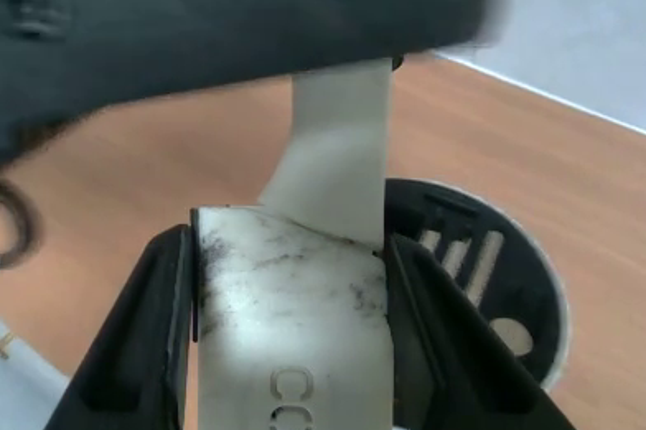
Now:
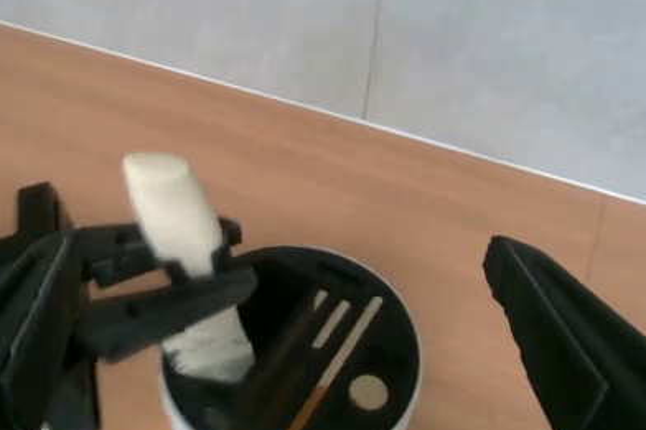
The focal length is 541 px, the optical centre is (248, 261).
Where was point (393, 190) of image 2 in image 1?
[500, 141]
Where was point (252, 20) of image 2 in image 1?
out of view
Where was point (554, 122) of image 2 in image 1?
out of view
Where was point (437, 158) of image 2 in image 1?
[553, 113]
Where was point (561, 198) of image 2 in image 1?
out of view
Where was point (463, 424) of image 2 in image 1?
[564, 405]
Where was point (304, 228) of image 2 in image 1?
[398, 171]
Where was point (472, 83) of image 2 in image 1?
[618, 27]
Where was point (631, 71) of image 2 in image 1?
out of view
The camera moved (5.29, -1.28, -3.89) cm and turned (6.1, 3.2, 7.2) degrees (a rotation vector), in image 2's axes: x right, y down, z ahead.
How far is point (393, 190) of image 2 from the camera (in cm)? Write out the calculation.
Same point in image 1: (500, 141)
Lens distortion: small
Corrected for the turn = (500, 141) rotated by (-6.1, -3.2, -7.2) degrees = (447, 175)
Shift in x = 447 - 393 = 54 px
Pixels from centre = 447 - 248 = 199 px
Depth = (focal length · move right - pixels from centre · move ahead) / shift = (541 · 5.29 - 199 · (-3.89)) / 54 = (2861.89 - (-774.11)) / 54 = 3636 / 54 = 67.3 cm
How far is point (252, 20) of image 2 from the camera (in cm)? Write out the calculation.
Same point in image 1: out of view, so can't triangulate
Depth by eye ≈ 72.1 cm
